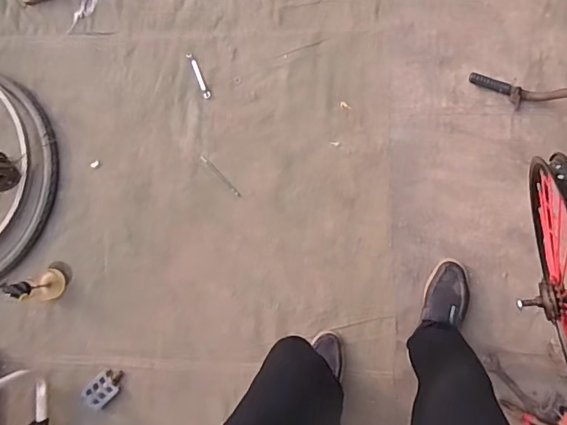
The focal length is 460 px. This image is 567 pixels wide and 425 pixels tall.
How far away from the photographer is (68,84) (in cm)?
134.5

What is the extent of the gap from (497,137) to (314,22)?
1.890ft

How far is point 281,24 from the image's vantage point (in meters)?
1.208

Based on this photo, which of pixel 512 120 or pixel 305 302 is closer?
pixel 512 120

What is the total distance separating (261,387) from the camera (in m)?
0.718

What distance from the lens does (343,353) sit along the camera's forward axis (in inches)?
47.04

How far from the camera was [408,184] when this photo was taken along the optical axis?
45.64 inches

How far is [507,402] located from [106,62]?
135.5cm

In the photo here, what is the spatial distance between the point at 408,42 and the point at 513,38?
0.260m

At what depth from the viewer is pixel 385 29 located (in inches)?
44.87

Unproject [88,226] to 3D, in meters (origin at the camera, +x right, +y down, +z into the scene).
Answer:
(-0.513, 0.026, 1.344)

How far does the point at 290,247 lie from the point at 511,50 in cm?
74.8

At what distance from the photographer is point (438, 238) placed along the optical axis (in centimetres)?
114.1

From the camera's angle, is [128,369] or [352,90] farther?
[128,369]

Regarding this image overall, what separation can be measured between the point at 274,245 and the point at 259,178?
0.584ft

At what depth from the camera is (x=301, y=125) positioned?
120.8cm

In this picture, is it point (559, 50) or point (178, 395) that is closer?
point (559, 50)

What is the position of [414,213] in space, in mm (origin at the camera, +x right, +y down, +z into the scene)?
(341, 1, 1156)

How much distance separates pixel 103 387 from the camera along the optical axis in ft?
4.345

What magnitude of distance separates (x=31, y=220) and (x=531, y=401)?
137.0 centimetres

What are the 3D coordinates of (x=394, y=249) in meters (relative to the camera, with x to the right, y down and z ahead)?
(0.288, 0.090, 1.163)
